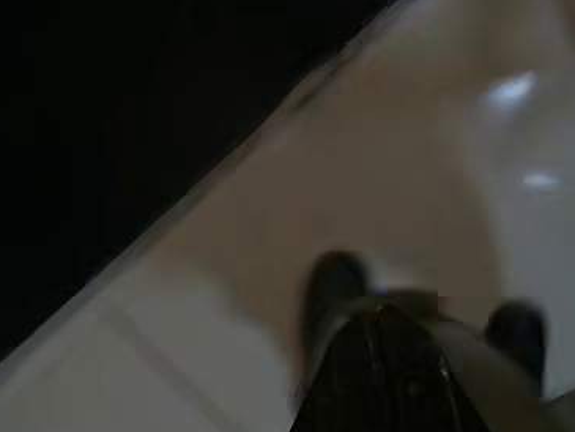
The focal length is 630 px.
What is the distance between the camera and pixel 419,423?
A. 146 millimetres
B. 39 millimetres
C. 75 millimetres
C

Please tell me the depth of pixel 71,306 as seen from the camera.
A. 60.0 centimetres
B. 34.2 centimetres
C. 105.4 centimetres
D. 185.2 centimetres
A

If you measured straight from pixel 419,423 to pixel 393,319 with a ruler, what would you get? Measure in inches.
0.9 inches

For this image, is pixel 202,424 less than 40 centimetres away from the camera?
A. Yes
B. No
B

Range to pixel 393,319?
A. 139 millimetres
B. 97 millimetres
B

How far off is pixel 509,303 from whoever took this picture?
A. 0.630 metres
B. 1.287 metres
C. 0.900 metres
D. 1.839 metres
A

